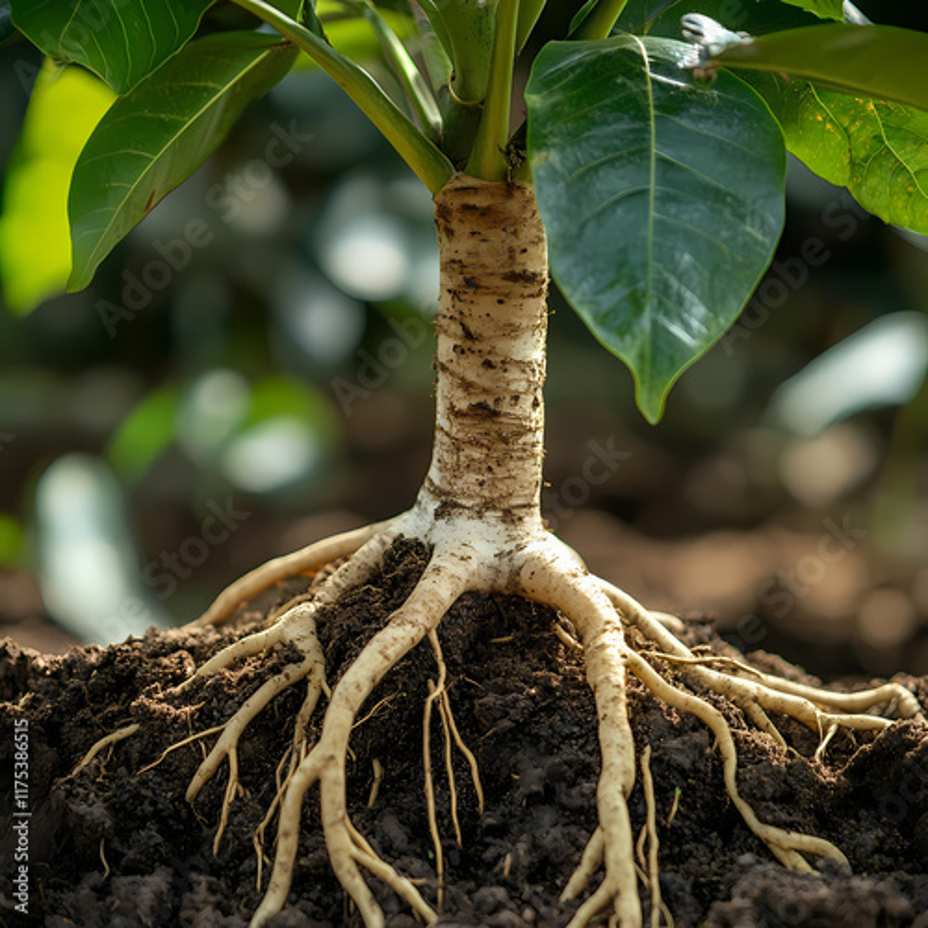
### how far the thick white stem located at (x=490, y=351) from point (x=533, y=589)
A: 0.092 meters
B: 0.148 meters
A: 0.092 meters

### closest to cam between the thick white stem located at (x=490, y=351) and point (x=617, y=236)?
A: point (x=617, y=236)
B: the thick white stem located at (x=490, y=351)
A: point (x=617, y=236)

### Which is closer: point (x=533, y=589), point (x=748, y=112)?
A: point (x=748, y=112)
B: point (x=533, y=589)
A: point (x=748, y=112)

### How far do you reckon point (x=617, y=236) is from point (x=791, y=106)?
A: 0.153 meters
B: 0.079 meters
A: 0.153 meters

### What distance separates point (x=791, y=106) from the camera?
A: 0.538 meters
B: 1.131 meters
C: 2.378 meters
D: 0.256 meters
A: 0.538 meters

